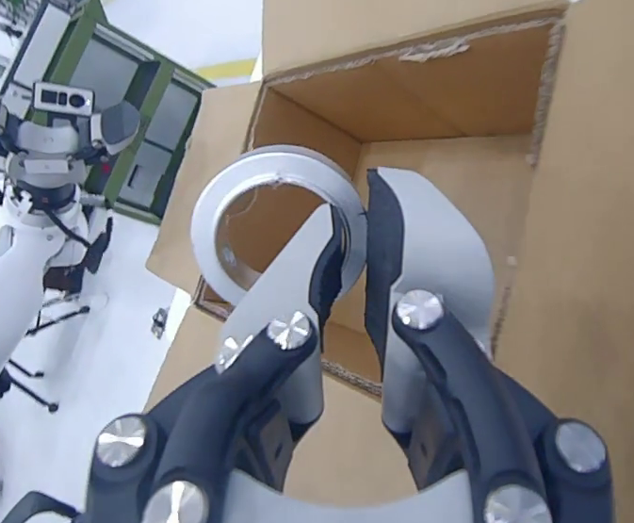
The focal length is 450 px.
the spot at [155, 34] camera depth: 137.7 in
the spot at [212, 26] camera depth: 107.6 in
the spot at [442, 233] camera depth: 4.0 in
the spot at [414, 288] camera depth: 3.8 in
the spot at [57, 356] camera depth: 117.7 in
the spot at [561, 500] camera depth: 2.5 in
